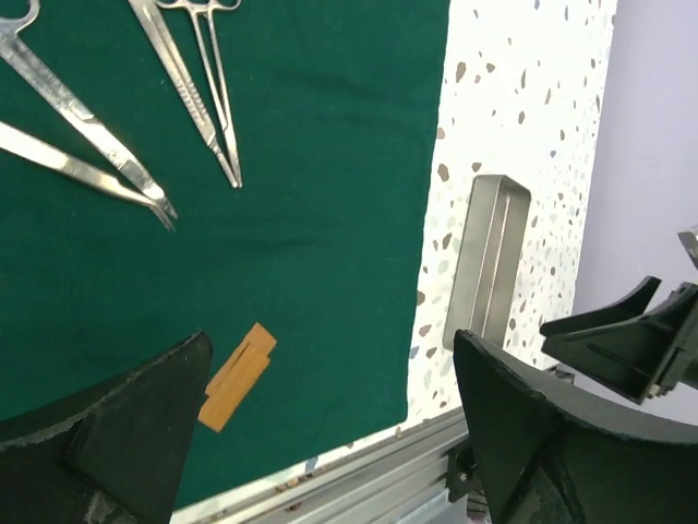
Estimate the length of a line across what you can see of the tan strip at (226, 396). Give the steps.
True size ≈ 6.1 cm
Endpoints: (206, 426), (260, 349)
Apparent size = √((260 - 206)² + (426 - 349)²) = 94 px
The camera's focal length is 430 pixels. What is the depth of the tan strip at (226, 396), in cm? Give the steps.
Depth = focal length · true size / apparent size = 430 · 6.1 / 94 = 27.9 cm
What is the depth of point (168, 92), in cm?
23.5
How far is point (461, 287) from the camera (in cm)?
46.0
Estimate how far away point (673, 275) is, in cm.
66.2
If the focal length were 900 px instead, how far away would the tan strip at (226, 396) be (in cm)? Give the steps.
Depth = focal length · true size / apparent size = 900 · 6.1 / 94 = 58.4 cm
